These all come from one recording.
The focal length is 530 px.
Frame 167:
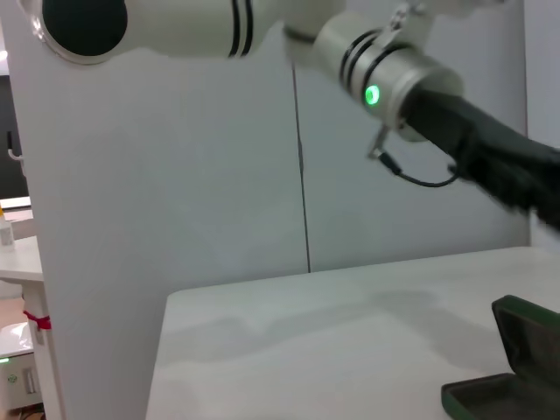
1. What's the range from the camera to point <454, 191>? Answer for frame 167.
It's about 87.5 cm away.
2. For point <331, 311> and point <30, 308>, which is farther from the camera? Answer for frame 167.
I'd go with point <30, 308>.
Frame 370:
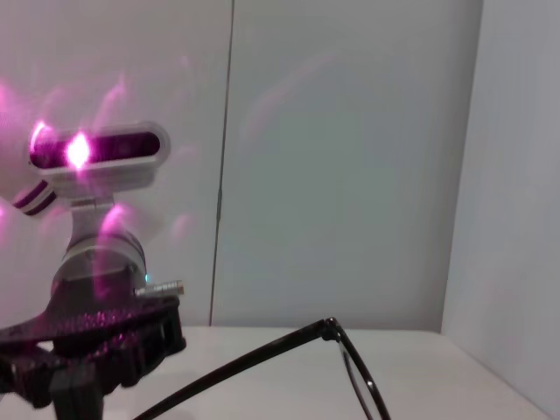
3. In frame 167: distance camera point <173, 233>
Looks like 79.1 cm.
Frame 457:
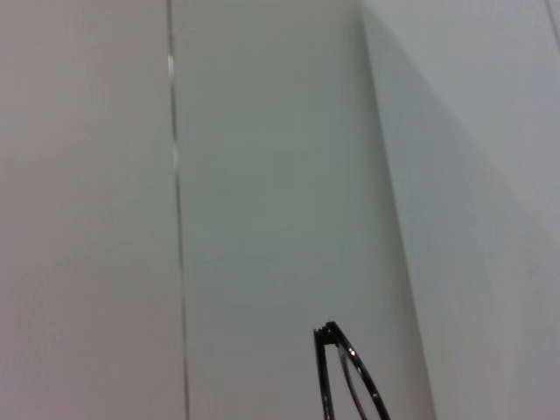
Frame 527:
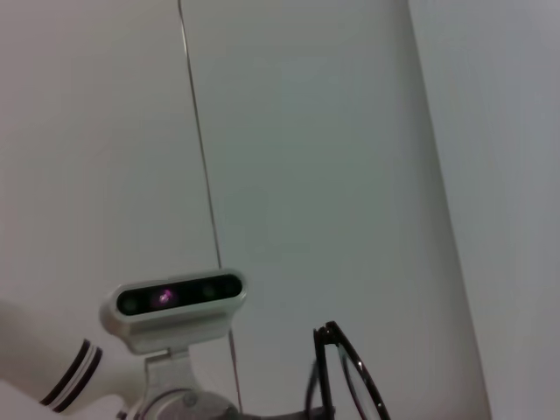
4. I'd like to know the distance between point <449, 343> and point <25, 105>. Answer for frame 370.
Straight line: 70.3 cm.
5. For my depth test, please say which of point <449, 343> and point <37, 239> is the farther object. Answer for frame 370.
Point <449, 343>, it's more distant.
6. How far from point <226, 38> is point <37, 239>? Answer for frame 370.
Roughly 37.6 cm in a straight line.
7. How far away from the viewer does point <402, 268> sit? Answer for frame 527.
About 82.5 cm from the camera.
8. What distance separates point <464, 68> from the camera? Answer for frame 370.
Point <464, 68> sits about 81.2 cm away.
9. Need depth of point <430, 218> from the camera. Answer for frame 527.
Estimated at 84.2 cm.
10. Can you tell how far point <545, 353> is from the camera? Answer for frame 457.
About 59.5 cm from the camera.
